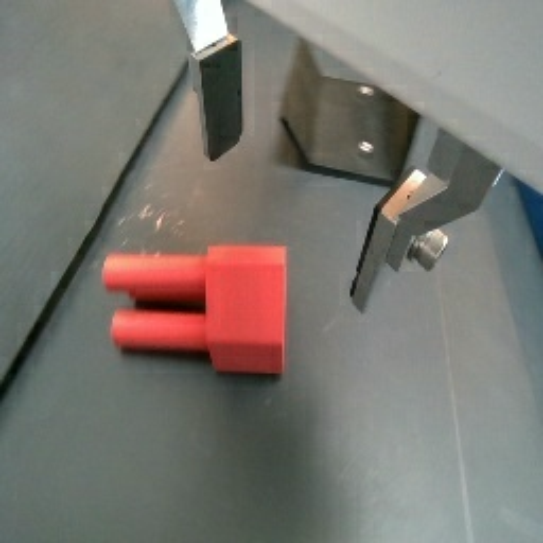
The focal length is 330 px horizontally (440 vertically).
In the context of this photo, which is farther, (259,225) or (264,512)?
(259,225)

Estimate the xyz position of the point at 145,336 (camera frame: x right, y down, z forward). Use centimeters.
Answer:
(-6.9, 2.7, 19.1)

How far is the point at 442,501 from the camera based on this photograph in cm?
16.6

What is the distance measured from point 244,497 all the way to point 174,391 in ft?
0.194

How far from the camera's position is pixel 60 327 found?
0.680 feet

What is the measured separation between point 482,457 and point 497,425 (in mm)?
19

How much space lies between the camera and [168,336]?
0.190 meters

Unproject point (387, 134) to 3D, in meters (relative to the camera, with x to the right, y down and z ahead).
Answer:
(0.113, -0.097, 0.307)

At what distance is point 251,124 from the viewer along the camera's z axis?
32.2 cm

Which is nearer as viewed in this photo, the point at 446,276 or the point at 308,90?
the point at 446,276

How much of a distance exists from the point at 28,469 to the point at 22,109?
172mm

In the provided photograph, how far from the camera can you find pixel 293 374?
0.648 ft

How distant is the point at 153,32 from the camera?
33.5 cm

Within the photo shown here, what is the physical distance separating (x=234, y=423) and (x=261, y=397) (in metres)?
0.019

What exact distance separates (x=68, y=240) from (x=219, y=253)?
0.120 meters

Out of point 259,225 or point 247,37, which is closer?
point 259,225

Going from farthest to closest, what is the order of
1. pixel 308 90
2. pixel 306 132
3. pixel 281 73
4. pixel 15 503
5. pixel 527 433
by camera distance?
pixel 281 73
pixel 308 90
pixel 306 132
pixel 527 433
pixel 15 503

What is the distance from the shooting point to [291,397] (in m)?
0.190

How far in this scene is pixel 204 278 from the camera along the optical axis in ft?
0.583

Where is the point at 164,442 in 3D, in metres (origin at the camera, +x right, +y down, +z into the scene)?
(-0.054, 0.067, 0.176)

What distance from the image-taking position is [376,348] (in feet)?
0.681

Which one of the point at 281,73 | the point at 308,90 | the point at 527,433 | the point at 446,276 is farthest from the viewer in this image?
the point at 281,73

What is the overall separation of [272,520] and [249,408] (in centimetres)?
4.4
